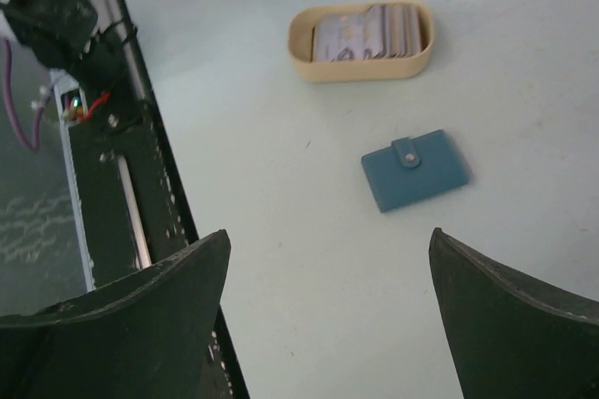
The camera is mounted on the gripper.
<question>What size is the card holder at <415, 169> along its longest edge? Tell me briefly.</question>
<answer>About 10.9 centimetres.</answer>
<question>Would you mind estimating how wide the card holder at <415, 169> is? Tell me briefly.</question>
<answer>Best guess: 7.8 centimetres.</answer>
